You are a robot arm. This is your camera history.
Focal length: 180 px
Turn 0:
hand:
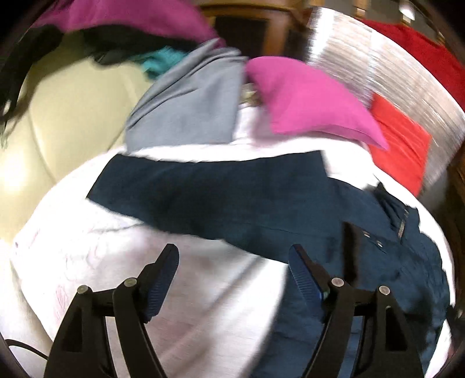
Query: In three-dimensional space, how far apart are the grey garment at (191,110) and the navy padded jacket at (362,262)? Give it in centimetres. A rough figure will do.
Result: 44
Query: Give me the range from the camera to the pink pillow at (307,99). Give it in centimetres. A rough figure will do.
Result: 29
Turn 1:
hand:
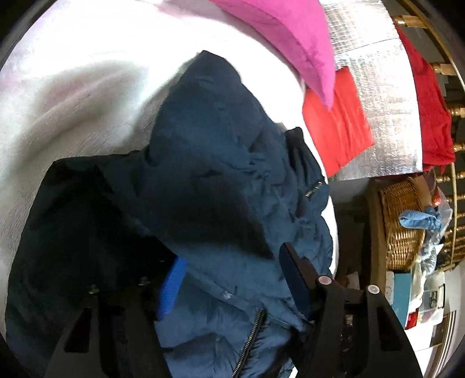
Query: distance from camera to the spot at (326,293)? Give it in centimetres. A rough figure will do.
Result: 6
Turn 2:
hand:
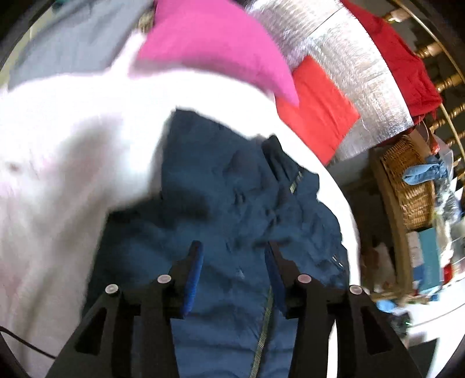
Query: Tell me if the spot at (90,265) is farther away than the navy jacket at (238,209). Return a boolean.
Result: False
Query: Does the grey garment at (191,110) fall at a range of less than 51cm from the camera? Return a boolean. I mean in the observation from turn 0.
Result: True
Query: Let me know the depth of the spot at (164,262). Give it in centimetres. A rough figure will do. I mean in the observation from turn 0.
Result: 9
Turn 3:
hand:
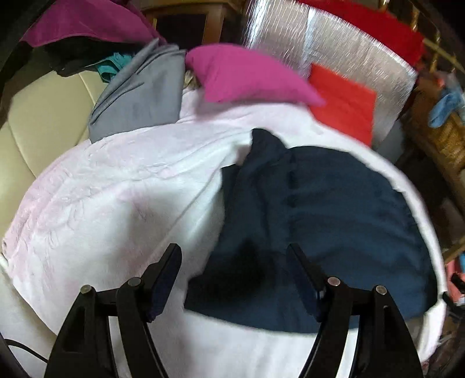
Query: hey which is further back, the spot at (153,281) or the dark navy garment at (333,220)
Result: dark navy garment at (333,220)
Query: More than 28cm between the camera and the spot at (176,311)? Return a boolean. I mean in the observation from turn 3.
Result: False
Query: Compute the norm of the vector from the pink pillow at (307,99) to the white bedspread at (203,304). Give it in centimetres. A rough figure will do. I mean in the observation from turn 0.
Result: 38
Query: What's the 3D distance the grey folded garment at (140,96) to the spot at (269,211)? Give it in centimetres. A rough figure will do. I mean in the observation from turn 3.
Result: 45
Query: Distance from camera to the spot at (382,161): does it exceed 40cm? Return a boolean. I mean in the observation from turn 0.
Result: True
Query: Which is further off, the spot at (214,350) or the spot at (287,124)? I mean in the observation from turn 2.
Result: spot at (287,124)
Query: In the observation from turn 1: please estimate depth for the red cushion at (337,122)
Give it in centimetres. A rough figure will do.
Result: 56
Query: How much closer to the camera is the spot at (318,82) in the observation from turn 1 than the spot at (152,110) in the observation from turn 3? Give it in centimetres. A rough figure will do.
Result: 13
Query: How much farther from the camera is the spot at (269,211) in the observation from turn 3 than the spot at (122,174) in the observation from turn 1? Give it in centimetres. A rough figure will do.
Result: 11
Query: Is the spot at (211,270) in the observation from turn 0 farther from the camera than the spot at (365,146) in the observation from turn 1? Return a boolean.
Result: False
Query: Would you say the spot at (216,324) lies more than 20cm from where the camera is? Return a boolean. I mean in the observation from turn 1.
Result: False
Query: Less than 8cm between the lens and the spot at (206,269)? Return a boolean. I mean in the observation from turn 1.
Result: False
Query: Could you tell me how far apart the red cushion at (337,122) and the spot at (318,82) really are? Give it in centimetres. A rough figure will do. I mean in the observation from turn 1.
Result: 38
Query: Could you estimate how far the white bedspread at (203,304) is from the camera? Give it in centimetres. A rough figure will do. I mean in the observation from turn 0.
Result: 17
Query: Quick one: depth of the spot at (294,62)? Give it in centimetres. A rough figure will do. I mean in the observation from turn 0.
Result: 34
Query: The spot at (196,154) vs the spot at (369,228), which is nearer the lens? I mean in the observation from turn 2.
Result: spot at (196,154)
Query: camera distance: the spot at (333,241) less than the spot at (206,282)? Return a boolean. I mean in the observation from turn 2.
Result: False
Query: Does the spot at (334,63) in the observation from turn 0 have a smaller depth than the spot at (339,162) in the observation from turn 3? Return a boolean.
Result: False
